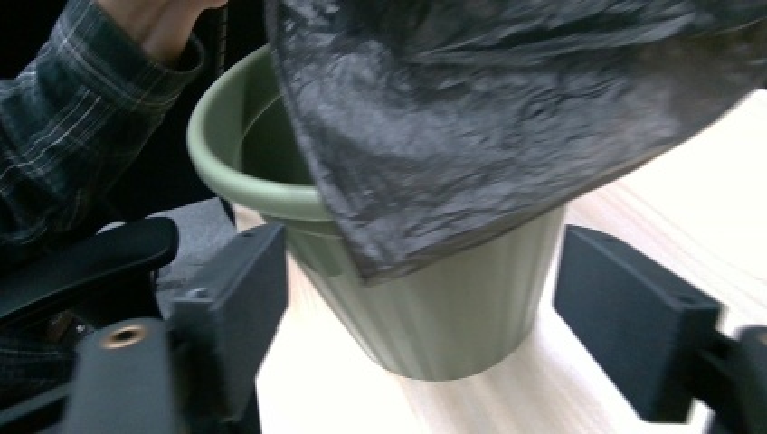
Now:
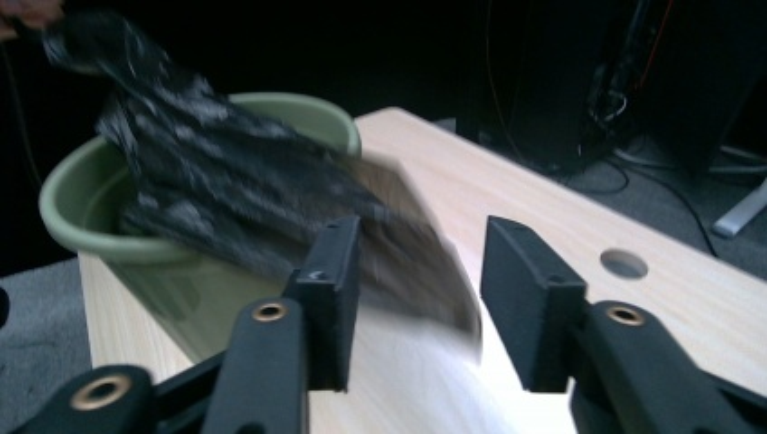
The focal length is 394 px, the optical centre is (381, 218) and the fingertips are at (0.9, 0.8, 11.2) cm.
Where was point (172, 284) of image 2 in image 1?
[338, 243]
